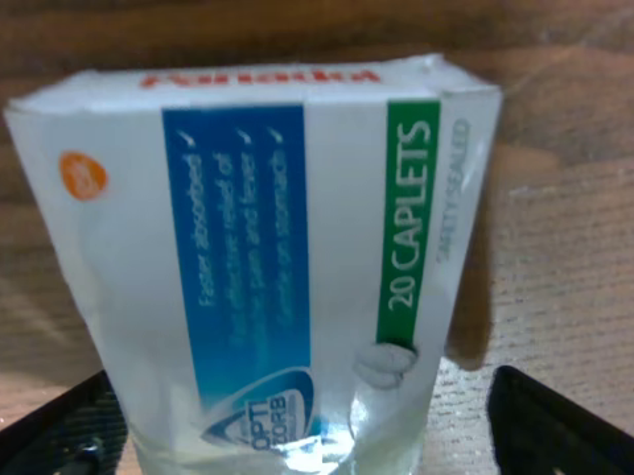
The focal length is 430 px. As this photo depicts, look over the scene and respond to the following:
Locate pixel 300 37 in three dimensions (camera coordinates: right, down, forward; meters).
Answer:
(-0.003, -0.031, 0.067)

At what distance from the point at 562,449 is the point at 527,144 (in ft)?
0.17

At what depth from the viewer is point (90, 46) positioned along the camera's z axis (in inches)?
2.52

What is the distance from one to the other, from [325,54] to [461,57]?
0.02 meters

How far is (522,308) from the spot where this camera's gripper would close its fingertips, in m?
0.05

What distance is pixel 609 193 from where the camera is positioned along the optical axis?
0.277 ft

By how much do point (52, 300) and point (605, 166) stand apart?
110 millimetres

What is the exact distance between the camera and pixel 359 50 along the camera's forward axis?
6.8 cm

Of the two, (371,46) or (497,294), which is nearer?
(371,46)

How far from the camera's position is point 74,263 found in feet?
0.15

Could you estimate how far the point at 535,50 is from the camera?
0.233ft

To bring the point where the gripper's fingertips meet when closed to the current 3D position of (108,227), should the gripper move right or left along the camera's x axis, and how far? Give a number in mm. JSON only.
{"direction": "left", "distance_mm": 17}

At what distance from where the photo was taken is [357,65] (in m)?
0.07

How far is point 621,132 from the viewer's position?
79mm

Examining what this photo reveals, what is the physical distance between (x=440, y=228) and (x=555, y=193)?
4.6cm

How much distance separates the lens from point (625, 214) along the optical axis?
8.7 centimetres

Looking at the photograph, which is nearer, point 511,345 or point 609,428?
point 609,428

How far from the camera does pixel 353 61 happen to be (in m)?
0.07

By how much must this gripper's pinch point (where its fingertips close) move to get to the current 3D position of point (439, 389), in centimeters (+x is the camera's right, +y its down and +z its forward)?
(3.5, 0.3, 1.0)

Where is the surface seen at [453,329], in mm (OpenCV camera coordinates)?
(30, 20, 96)

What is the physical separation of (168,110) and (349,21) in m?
0.04

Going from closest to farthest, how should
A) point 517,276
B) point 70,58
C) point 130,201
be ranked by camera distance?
1. point 130,201
2. point 70,58
3. point 517,276

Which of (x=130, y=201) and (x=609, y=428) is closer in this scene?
(x=130, y=201)

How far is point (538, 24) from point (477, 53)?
0.01 m

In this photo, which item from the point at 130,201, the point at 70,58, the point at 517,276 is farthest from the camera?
the point at 517,276

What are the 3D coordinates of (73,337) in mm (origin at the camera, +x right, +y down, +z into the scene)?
(-52, 21, 88)
